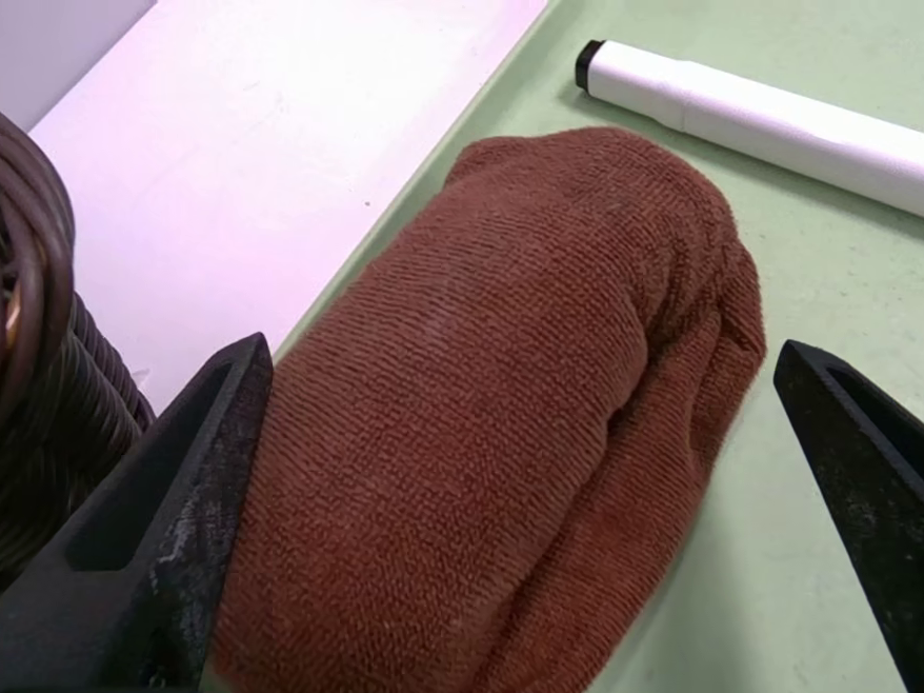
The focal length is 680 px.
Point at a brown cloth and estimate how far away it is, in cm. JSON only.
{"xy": [514, 380], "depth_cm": 10.9}
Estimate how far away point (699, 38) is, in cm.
20.8
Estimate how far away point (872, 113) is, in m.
0.185
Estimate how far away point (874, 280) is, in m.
0.165
